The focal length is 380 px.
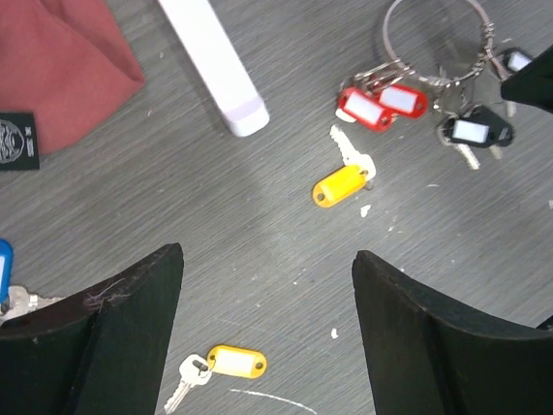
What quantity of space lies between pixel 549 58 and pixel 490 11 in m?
0.110

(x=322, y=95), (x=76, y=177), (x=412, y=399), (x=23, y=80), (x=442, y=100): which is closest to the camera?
(x=412, y=399)

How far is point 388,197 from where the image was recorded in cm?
31.7

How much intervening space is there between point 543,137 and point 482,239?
10.8 centimetres

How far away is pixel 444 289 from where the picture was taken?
0.336 m

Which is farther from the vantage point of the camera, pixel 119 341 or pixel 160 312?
pixel 160 312

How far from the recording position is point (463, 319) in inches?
3.10

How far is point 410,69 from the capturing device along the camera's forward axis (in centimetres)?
31.1

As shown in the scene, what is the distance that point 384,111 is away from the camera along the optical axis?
0.305 meters

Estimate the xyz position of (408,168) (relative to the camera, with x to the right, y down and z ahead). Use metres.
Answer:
(0.110, -0.033, 0.319)

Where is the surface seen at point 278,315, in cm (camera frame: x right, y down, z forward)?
(0.2, 8.8, 30.8)

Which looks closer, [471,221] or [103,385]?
[103,385]

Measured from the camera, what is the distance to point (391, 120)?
311 millimetres

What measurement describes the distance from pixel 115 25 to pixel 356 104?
184mm

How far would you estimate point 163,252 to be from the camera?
0.428 feet

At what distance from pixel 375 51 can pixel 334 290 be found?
196 millimetres

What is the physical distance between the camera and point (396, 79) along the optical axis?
12.15 inches

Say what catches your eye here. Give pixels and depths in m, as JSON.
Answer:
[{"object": "red cloth", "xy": [49, 54], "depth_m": 0.235}]
